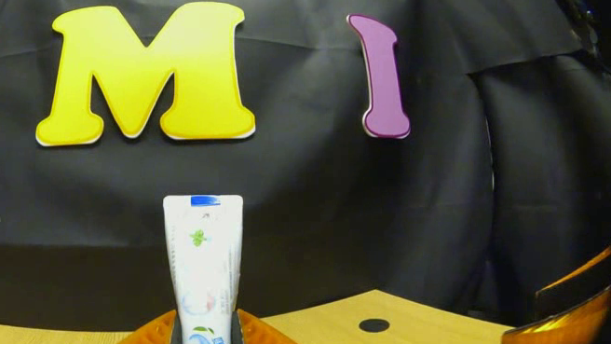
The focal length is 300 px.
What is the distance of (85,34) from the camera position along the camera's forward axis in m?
0.35

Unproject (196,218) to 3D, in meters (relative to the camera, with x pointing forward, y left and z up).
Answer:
(0.132, 0.051, -0.025)

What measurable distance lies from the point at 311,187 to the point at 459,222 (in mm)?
481

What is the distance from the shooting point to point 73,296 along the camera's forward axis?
288mm

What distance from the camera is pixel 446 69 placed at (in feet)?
2.30

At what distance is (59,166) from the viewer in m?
0.31

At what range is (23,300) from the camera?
24.1 cm

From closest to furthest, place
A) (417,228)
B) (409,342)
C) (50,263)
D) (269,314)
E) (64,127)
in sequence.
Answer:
(50,263) < (64,127) < (409,342) < (269,314) < (417,228)

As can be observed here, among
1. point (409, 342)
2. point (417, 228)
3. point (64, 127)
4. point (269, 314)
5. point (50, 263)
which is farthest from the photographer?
point (417, 228)

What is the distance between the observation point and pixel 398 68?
24.76 inches

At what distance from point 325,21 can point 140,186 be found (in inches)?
21.40

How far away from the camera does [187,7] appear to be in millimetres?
437

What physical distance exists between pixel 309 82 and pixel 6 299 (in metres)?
0.66

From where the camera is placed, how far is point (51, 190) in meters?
0.30

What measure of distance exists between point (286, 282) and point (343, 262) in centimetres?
12.3

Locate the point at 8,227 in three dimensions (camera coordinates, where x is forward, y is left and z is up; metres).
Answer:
(0.251, 0.401, -0.084)

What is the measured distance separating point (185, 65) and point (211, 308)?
0.43 meters

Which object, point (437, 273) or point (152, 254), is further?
point (437, 273)

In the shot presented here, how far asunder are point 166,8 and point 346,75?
1.215 ft

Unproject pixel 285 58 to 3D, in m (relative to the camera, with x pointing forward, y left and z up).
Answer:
(0.522, 0.024, 0.240)

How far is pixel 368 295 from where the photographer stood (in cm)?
56.3

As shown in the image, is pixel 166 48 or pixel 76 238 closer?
pixel 76 238

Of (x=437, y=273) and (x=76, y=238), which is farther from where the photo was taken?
(x=437, y=273)
